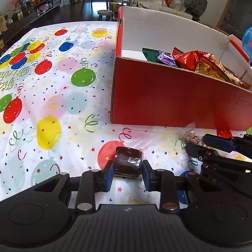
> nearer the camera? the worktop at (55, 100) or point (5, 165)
Point (5, 165).
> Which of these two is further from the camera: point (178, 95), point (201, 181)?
That's point (178, 95).
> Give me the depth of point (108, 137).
Maybe 19.2 centimetres.
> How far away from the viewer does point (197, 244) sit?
Depth: 3.4 centimetres.
